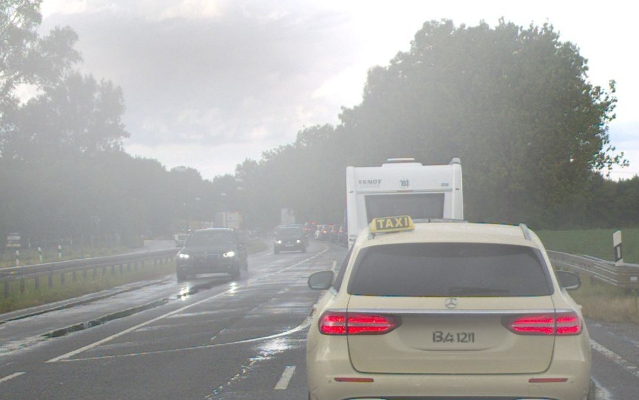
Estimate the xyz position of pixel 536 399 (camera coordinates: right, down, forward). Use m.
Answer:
(1.30, 1.19, 12.15)

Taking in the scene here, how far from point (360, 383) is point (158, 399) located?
5.48 meters

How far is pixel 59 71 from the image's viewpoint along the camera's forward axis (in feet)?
197

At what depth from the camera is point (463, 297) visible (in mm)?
12265

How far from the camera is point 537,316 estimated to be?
12262 mm

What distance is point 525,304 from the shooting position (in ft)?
40.3

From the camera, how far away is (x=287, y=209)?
1221cm

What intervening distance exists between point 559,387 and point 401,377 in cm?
96

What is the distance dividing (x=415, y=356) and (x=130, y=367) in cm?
948

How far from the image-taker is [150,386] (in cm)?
1826

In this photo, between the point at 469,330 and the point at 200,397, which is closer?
the point at 469,330

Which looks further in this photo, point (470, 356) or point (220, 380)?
point (220, 380)

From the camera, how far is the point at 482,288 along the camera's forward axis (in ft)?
40.1

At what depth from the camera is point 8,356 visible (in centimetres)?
2440

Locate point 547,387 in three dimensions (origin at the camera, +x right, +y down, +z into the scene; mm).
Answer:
(1343, 1095, 11928)

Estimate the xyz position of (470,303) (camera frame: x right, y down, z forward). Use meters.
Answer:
(0.91, 0.62, 12.26)

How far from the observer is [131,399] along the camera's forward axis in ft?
56.8

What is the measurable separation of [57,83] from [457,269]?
170 ft

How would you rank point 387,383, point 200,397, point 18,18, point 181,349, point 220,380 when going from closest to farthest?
point 387,383, point 200,397, point 220,380, point 181,349, point 18,18

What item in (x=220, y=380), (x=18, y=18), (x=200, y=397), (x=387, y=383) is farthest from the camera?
(x=18, y=18)

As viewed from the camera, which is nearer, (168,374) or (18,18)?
(168,374)

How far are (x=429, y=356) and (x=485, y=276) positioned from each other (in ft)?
1.95

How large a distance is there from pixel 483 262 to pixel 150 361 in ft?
34.2
